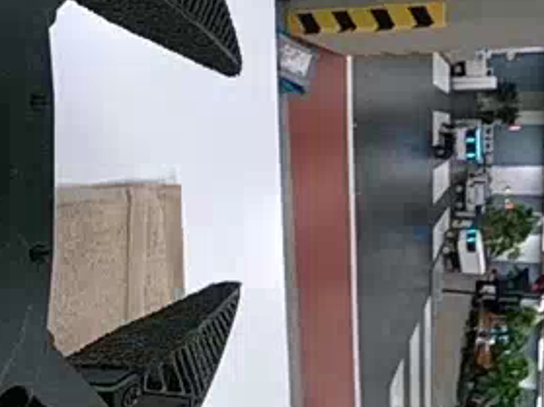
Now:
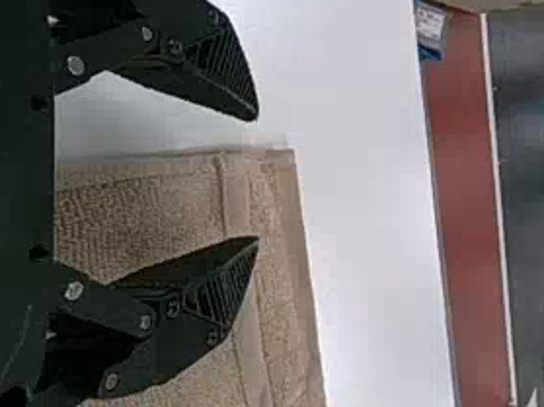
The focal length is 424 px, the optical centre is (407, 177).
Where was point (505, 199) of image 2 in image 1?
[360, 229]
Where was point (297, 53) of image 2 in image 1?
[187, 116]
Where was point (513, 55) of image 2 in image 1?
[375, 96]
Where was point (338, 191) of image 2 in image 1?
[208, 215]
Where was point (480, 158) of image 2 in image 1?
[338, 189]
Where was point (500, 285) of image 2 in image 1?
[350, 312]
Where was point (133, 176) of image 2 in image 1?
[71, 199]
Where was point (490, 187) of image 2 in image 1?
[346, 218]
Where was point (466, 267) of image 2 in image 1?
[318, 295]
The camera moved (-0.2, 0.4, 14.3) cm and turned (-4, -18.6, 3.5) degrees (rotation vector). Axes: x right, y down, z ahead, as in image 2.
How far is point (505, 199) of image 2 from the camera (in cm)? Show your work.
Match in image 1: (360, 229)
Lens distortion: small
Corrected for the turn = (360, 229) rotated by (4, 18.6, -3.5) degrees = (502, 198)
Parallax in x = 502 - 505 = -3 px, too small to triangulate
Estimated depth ≈ 316.2 cm
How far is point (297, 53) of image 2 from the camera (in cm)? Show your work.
Match in image 1: (187, 116)
Lens distortion: small
Corrected for the turn = (187, 116) rotated by (4, 18.6, -3.5) degrees = (336, 102)
Parallax in y = 102 - 53 = 49 px
Pixels from centre = 102 - 177 = -75 px
Depth = (focal length × move down - pixels from centre × move ahead) / parallax = (424 × 0.4 - (-75) × 14.3) / 49 = (169.6 - (-1072.5)) / 49 = 1242.1 / 49 = 25.3 cm
